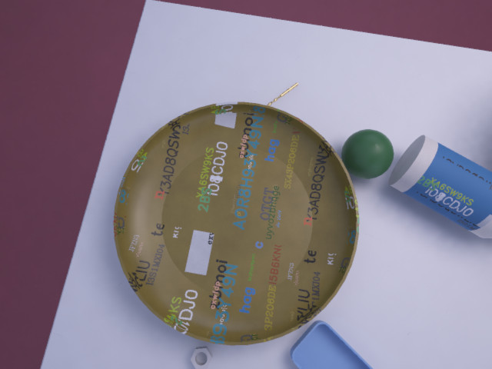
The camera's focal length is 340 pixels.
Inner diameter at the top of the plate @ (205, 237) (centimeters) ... 25.4
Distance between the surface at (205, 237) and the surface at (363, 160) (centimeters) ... 19.3
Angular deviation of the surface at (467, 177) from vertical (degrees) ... 89
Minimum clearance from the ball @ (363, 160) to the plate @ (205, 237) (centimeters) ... 0.5
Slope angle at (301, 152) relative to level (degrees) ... 26
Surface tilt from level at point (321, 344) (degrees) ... 0
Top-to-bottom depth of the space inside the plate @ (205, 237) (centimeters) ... 3.3
